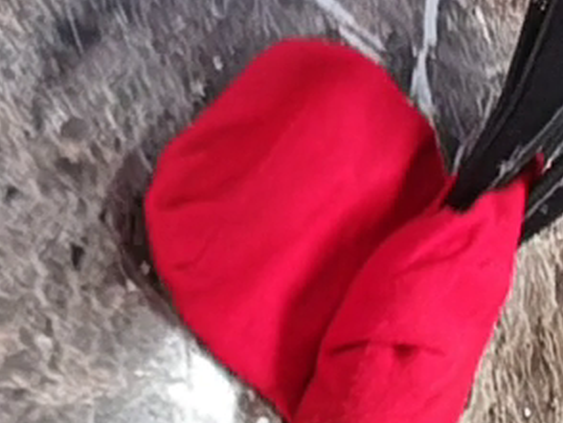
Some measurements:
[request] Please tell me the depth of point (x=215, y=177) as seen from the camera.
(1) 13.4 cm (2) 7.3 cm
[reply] (1) 13.4 cm
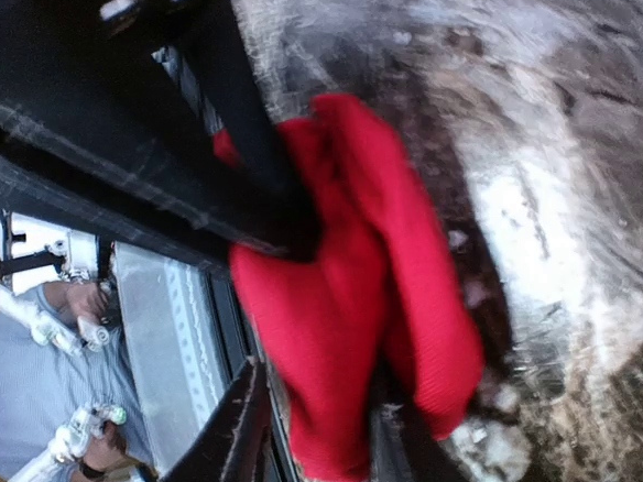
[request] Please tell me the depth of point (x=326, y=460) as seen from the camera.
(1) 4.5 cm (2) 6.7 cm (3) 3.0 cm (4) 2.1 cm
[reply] (2) 6.7 cm
